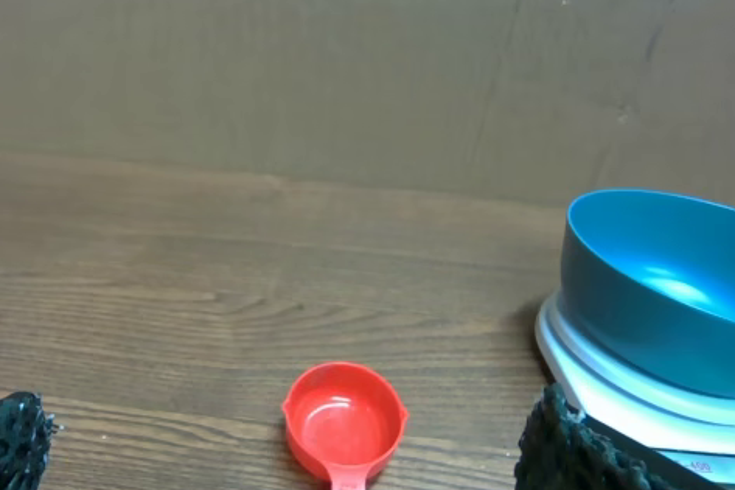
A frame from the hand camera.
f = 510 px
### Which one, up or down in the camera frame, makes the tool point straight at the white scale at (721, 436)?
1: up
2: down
2

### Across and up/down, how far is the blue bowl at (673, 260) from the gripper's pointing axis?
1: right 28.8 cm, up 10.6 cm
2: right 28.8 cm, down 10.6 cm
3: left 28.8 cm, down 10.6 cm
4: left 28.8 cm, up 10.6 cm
2

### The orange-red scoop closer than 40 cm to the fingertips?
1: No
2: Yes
2

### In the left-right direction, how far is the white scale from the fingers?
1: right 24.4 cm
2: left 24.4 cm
1

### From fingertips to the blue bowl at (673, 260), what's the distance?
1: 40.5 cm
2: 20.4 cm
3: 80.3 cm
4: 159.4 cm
1

